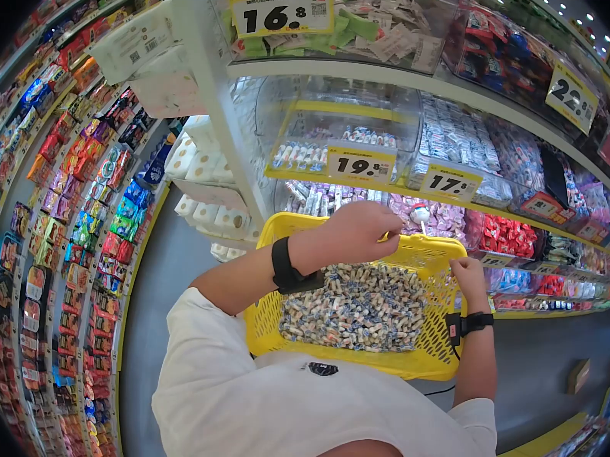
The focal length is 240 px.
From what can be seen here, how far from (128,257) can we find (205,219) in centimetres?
139.0

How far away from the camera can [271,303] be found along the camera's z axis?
551mm

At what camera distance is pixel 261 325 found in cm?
48.0

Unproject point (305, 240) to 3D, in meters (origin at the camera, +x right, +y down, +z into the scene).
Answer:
(0.001, 0.015, 0.303)

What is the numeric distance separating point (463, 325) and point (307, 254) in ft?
1.179

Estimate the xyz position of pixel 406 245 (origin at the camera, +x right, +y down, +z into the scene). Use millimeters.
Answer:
(222, 36, 480)

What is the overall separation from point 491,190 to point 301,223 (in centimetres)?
41.3

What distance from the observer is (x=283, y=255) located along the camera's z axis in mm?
299

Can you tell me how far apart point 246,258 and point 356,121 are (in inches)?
30.63

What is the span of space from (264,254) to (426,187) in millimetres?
268

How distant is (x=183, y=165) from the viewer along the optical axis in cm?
49.7

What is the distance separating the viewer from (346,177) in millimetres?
361

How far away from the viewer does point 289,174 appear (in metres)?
0.416

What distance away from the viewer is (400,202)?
21.21 inches

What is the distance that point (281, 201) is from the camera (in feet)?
1.942

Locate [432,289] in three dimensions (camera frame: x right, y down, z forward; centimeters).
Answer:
(34.8, 16.4, 56.1)

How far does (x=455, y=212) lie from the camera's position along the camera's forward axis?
521 millimetres
